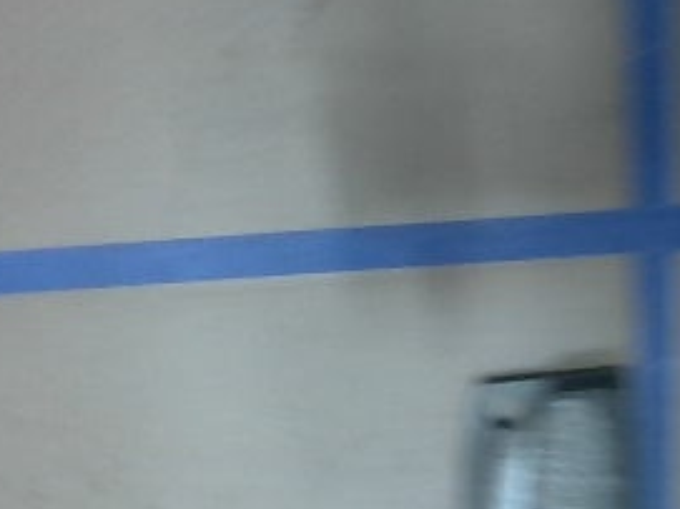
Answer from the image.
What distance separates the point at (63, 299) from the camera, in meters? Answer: approx. 0.321 m
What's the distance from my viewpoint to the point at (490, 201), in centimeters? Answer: approx. 29.2 cm
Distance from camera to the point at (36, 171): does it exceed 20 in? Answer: no
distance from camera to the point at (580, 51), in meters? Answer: approx. 0.279 m
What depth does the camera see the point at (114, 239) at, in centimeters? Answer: approx. 31.4 cm
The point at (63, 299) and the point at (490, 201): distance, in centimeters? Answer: approx. 11.7 cm
